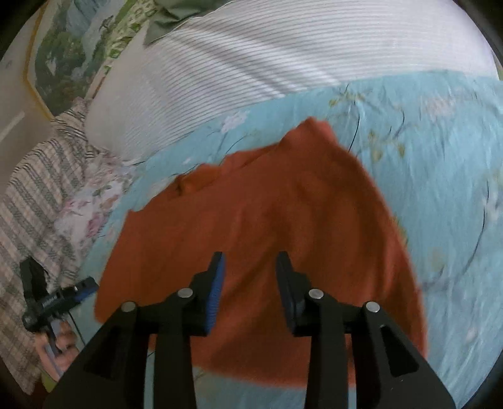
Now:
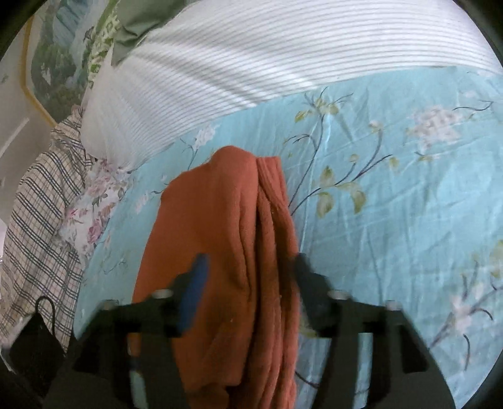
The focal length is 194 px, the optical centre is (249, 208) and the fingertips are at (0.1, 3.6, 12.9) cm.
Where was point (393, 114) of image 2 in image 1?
[406, 100]
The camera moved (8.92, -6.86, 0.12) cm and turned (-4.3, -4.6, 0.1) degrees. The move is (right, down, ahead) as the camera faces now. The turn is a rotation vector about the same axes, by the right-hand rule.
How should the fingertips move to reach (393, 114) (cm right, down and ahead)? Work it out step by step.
Match in image 1: (406, 100)
Lens distortion: too large to triangulate
Depth ~ 14.7 cm
Right of the camera ~ 15.4 cm
Down from the camera ~ -10.0 cm
Offset = (right, down, depth) - fingertips = (15.4, -10.0, 14.7) - (0.1, 3.6, 12.9) = (15.3, -13.6, 1.8) cm
Would closing now pinch that exact spot? no
